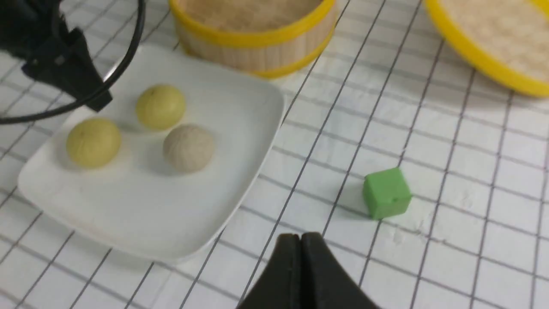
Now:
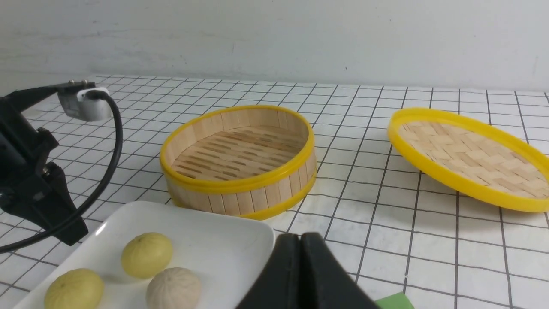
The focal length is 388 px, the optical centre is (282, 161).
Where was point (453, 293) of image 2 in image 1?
[444, 169]
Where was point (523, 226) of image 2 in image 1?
[528, 110]
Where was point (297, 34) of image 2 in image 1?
out of view
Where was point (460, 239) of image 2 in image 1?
[464, 117]
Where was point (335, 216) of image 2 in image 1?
[347, 82]
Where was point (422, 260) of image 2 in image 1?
[422, 136]
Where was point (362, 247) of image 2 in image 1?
[368, 117]
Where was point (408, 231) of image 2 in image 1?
[415, 105]
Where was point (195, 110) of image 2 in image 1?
out of view
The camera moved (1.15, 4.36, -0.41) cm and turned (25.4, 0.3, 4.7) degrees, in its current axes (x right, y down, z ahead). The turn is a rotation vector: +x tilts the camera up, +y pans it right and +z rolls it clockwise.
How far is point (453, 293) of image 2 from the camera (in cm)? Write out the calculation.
In image 1: (444, 169)
Lens distortion: small
Without the rotation = (444, 169) rotated by (-25.4, -0.3, -4.7) degrees = (467, 339)
Shift in y = 339 - 293 = 46 px
Pixels from centre = 339 - 161 = 178 px
Depth = (focal length * move down - pixels from centre * move ahead) / shift = (388 * 4.36 - 178 * (-0.41)) / 46 = (1691.68 - (-72.98)) / 46 = 1764.66 / 46 = 38.4 cm
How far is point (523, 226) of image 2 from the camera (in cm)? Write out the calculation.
In image 1: (528, 110)
Lens distortion: small
Without the rotation = (528, 110) rotated by (-25.4, -0.3, -4.7) degrees = (535, 265)
Shift in y = 265 - 226 = 39 px
Pixels from centre = 265 - 161 = 104 px
Depth = (focal length * move down - pixels from centre * move ahead) / shift = (388 * 4.36 - 104 * (-0.41)) / 39 = (1691.68 - (-42.64)) / 39 = 1734.32 / 39 = 44.5 cm
